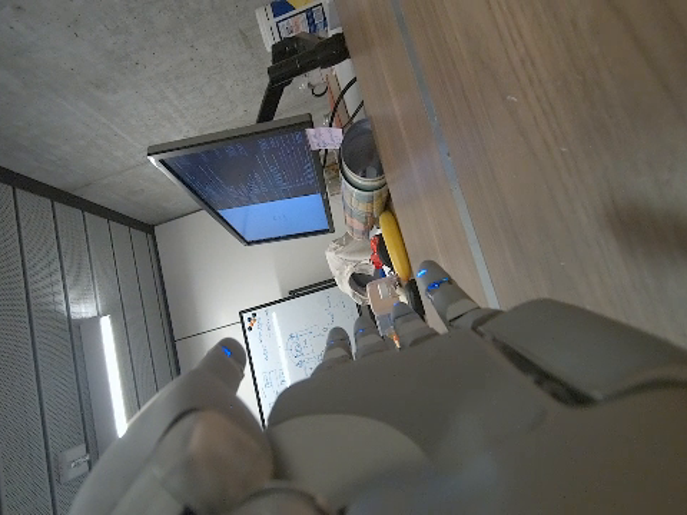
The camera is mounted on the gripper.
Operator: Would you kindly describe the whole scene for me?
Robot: A grey robotic hand with small blue lights on its fingers reaches over a wooden table, and the view appears turned on its side. Beyond the hand are a plaid cylindrical container, a curved yellow object and some other small items, with a lit screen nearby. A whiteboard with writing, a concrete surface and a bright strip light are visible in the background.
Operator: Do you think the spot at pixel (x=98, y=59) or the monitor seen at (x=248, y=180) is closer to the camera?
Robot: The monitor seen at (x=248, y=180)
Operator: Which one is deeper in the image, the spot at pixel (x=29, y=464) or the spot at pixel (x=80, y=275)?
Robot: The spot at pixel (x=80, y=275)
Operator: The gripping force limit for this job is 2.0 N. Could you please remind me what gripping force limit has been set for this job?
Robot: The gripping force limit is set to 2.0 N.
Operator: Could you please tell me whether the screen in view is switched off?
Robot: No, the screen is lit and showing content.
